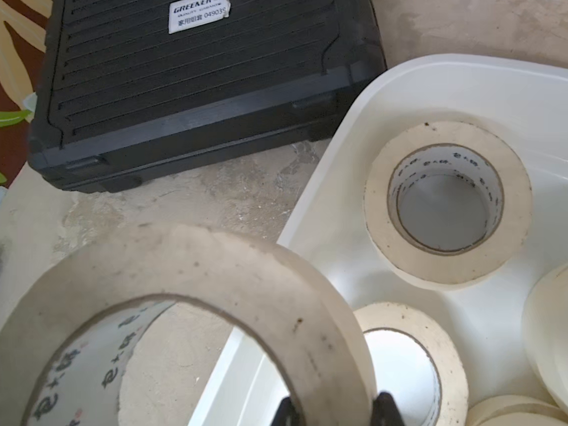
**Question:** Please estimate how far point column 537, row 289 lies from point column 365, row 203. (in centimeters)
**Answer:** 14.7 cm

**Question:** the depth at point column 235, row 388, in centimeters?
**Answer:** 23.7 cm

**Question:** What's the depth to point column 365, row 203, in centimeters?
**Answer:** 24.1 cm

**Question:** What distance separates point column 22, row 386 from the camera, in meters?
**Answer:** 0.101 m

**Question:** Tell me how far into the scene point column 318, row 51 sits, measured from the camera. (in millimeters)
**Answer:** 298 mm

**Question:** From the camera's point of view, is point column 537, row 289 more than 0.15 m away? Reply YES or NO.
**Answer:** YES

